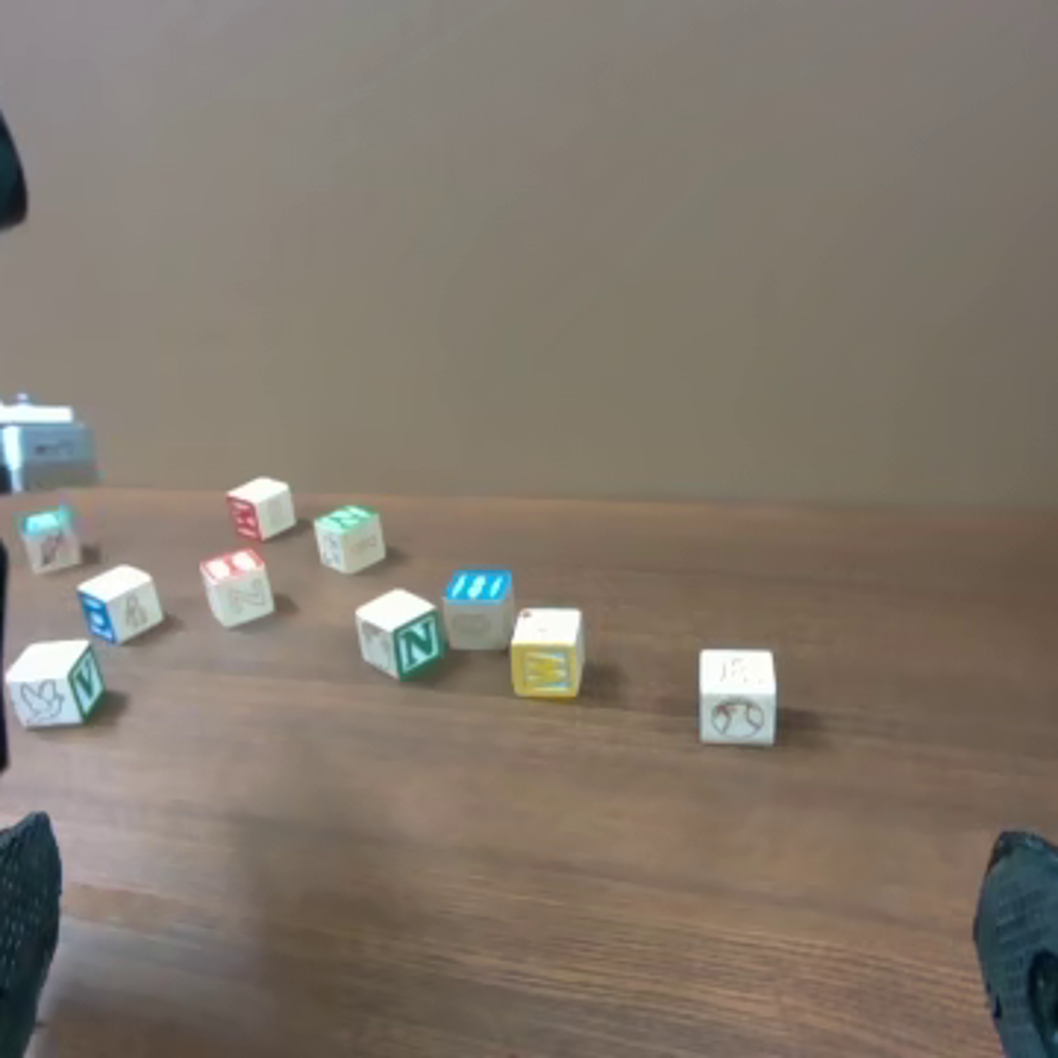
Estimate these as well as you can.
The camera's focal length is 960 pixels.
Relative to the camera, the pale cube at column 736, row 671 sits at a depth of 397 millimeters.
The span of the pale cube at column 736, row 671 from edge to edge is 30 millimeters.
